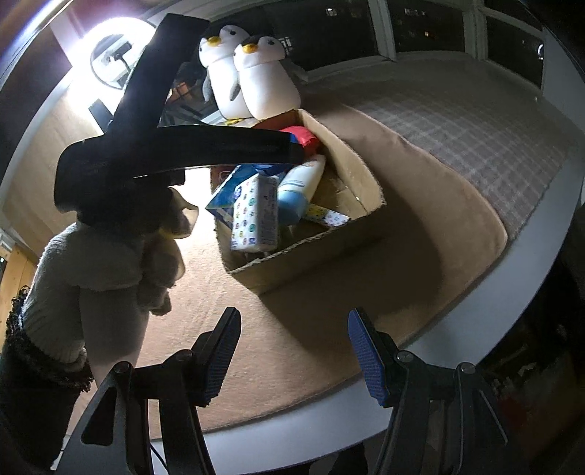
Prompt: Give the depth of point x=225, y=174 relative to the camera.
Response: Roughly 33.6 centimeters.

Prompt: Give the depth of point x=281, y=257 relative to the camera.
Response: Roughly 19.7 centimeters.

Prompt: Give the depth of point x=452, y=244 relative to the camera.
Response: Roughly 21.2 centimeters.

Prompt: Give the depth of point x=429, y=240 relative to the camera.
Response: Roughly 22.3 centimeters.

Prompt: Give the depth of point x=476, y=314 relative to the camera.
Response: Roughly 17.2 centimeters.

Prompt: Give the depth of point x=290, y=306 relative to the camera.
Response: Roughly 23.7 centimeters.

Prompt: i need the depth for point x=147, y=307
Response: Roughly 10.9 centimeters.

